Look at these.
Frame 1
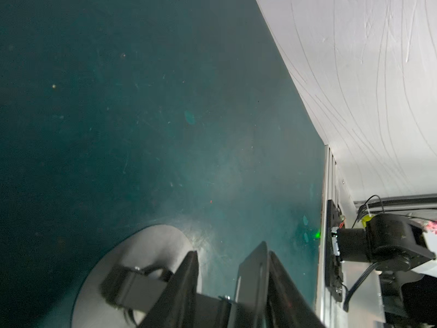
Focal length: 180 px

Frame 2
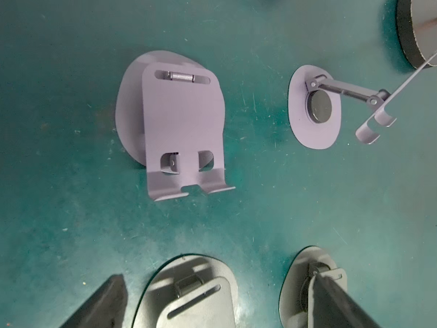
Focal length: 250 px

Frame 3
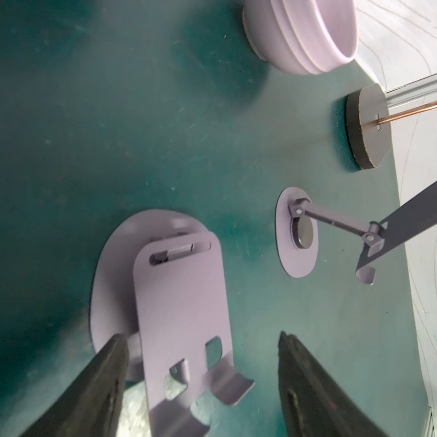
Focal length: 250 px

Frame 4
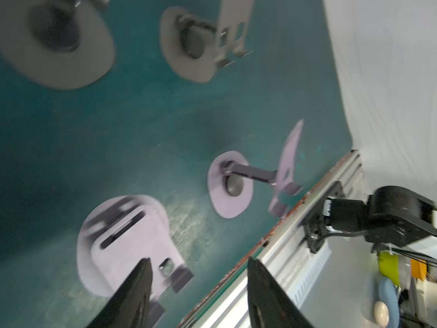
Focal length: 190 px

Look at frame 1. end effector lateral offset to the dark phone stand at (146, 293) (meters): 0.051 left
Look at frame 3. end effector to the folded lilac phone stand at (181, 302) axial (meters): 0.029
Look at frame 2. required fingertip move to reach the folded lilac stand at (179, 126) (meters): 0.029 left / 0.027 up / 0.094 forward
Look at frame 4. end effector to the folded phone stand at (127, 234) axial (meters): 0.056
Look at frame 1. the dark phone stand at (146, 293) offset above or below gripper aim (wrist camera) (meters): 0.026 down
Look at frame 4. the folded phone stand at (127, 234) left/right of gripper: left
